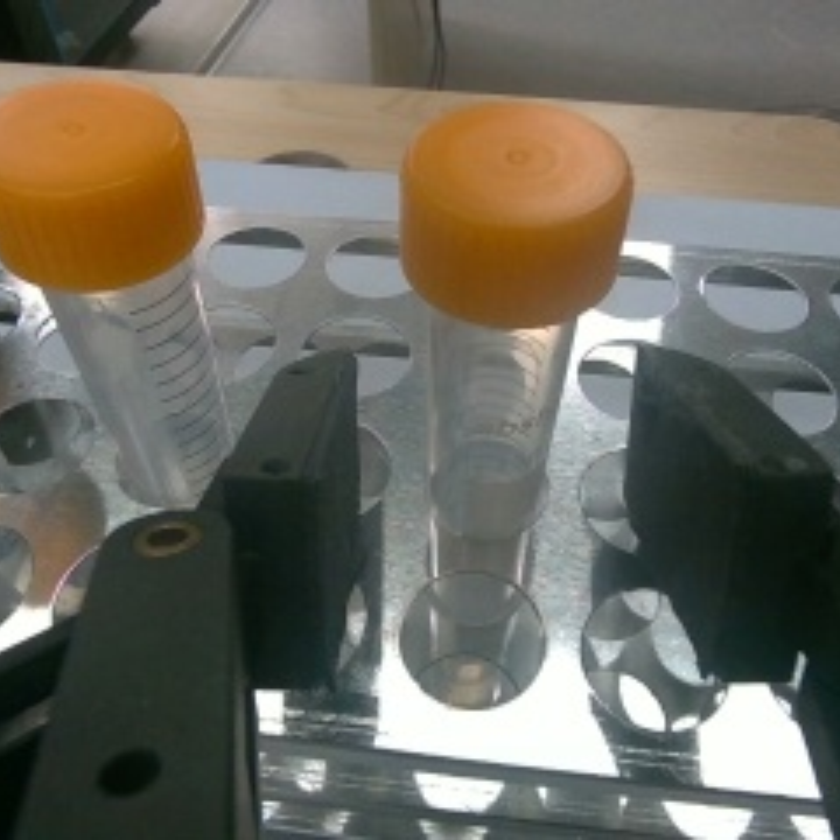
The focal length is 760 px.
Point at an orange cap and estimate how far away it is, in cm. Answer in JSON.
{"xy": [78, 148], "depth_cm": 7.0}
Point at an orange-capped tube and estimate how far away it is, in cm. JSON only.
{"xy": [516, 173], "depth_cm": 6.7}
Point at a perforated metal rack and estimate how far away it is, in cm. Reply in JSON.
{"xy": [526, 708], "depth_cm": 9.3}
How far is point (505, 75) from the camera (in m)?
1.712
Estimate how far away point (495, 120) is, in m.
0.071
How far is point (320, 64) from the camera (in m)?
1.744
